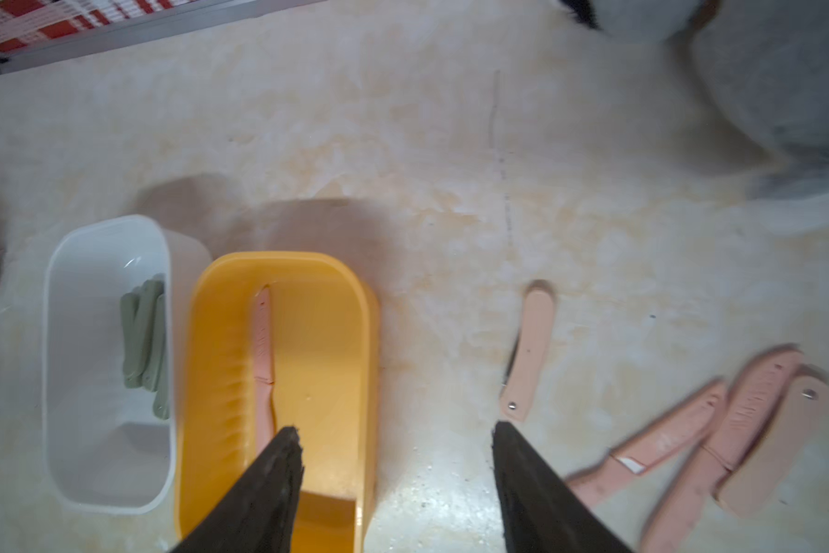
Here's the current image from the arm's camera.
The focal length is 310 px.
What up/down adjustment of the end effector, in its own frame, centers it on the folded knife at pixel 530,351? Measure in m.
You'd move 0.077 m down.
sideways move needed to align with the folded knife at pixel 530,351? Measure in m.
Something like 0.112 m to the right.
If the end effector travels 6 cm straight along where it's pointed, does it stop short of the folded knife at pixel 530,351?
Yes.
